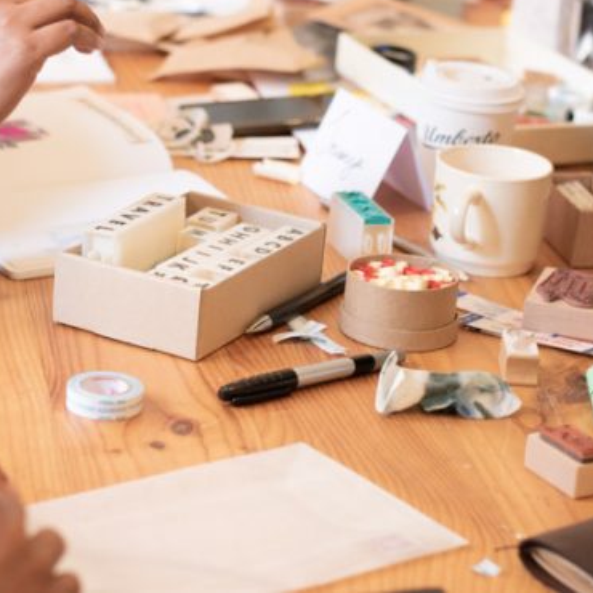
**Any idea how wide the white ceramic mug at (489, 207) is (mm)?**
Roughly 80 mm

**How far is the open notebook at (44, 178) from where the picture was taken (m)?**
Roughly 1.643 m

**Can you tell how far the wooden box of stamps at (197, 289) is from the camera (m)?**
Roughly 1.377 m

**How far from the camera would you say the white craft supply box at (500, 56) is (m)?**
Roughly 1.959 m

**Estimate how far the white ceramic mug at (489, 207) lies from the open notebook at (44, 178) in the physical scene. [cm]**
Roughly 36.0 cm

